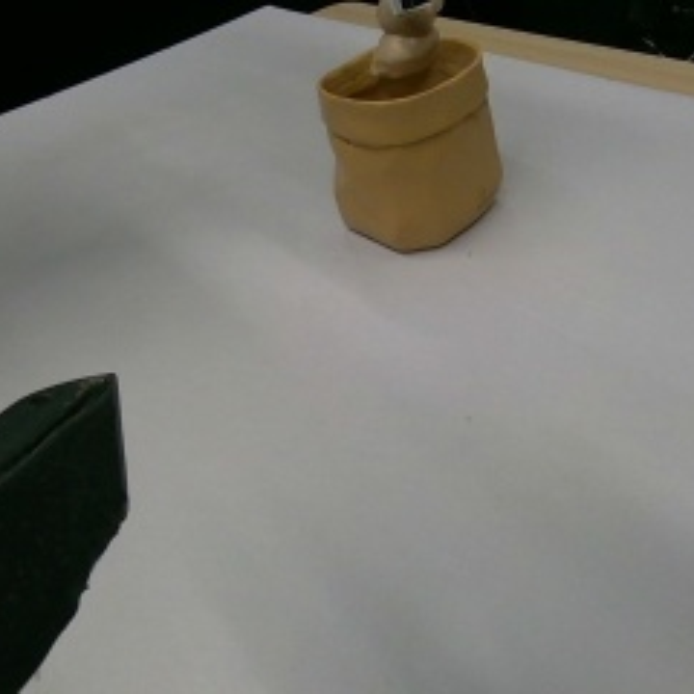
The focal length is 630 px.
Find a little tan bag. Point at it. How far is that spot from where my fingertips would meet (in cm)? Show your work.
Where the fingertips would meet: pixel (415, 383), depth ~ 11.2 cm
Little tan bag: pixel (412, 128), depth ~ 26.2 cm
Forward = object depth - fingertip depth = 26.2 - 11.2 = 15.0 cm
Right of the fingertips ~ 1.0 cm
Down from the fingertips ~ -9.8 cm
Distance = sqrt(forward**2 + right**2 + down**2) = sqrt(15.0**2 + 1.0**2 + (-9.8)**2) = 17.9 cm
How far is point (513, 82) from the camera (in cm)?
42.8
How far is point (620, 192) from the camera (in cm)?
31.9
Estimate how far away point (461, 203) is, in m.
0.297
